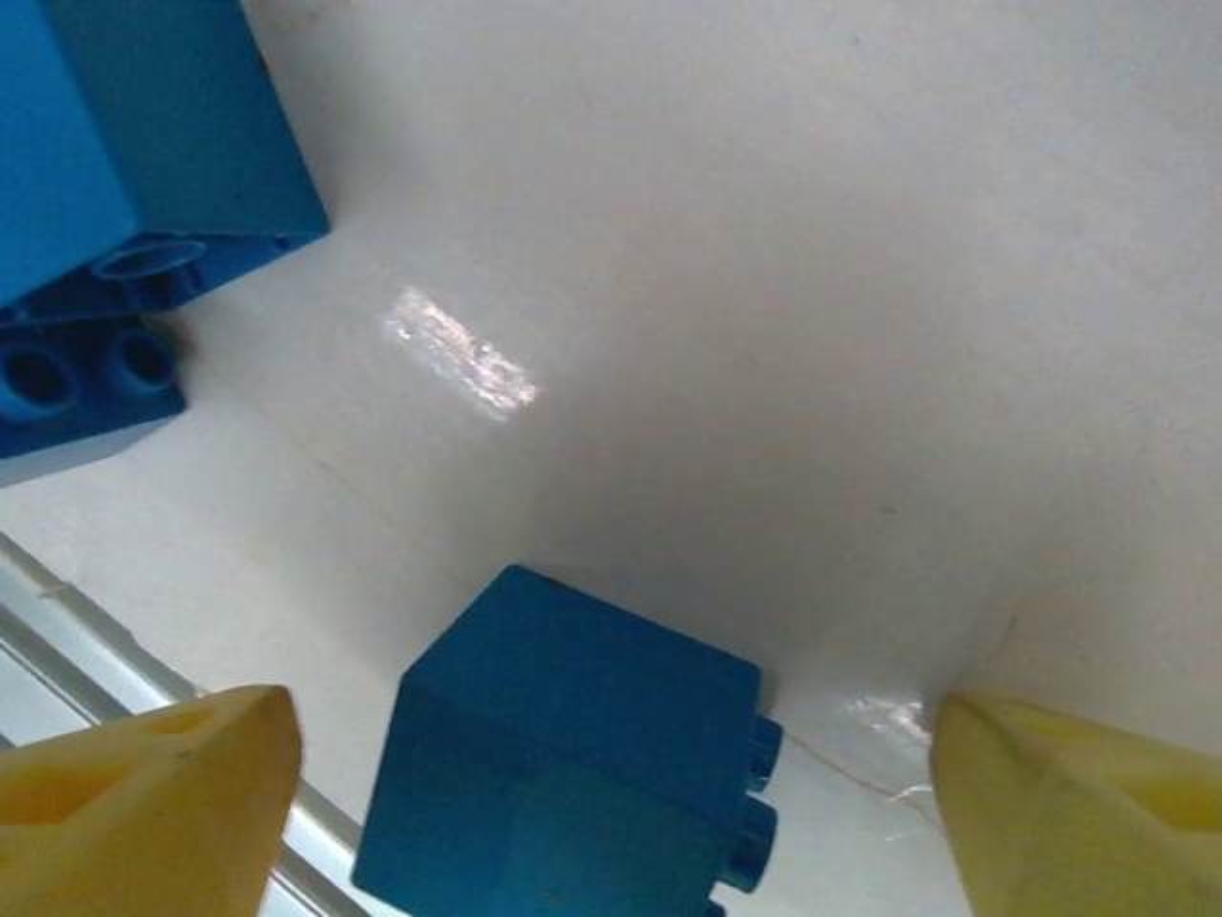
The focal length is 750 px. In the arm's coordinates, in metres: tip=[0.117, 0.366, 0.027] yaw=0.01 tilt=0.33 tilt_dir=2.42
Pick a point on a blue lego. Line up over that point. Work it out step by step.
Blue lego: pixel (579, 753)
Going straight down, the gripper lands at: (618, 726)
Offset right in the image ~ 0.000 m
Offset up in the image ~ 0.007 m, ignoring height (the point only appears below the landing spot because of the viewpoint)
Image right, in the arm's axes = (cos(yaw), sin(yaw)) = (cos(0.01), sin(0.01)) = (1.000, 0.010)
Image up, in the arm's axes = (-sin(yaw), cos(yaw)) = (-0.010, 1.000)
Move = offset right * image right + offset up * image up = 0.000 * (1.000, 0.010) + 0.007 * (-0.010, 1.000) = (0.000, 0.007) m
Target = tip + move = (0.117, 0.366) + (0.000, 0.007) = (0.117, 0.373) m
Distance to move = sqrt(0.000**2 + 0.007**2) = 0.007 m
Lined up before the move (within 0.02 m)? 0.007 < 0.02, so yes
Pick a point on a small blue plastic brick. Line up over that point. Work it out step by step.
Small blue plastic brick: pixel (155, 180)
Going straight down, the gripper lands at: (618, 726)
Offset right in the image ~ -0.047 m
Offset up in the image ~ 0.064 m
Image right, in the arm's axes = (cos(yaw), sin(yaw)) = (cos(0.01), sin(0.01)) = (1.000, 0.010)
Image up, in the arm's axes = (-sin(yaw), cos(yaw)) = (-0.010, 1.000)
Move = offset right * image right + offset up * image up = -0.047 * (1.000, 0.010) + 0.064 * (-0.010, 1.000) = (-0.048, 0.064) m
Target = tip + move = (0.117, 0.366) + (-0.048, 0.064) = (0.069, 0.430) m
Distance to move = sqrt((-0.048)**2 + 0.064**2) = 0.080 m
Lined up before the move (within 0.02 m)? 0.080 >= 0.02, so no
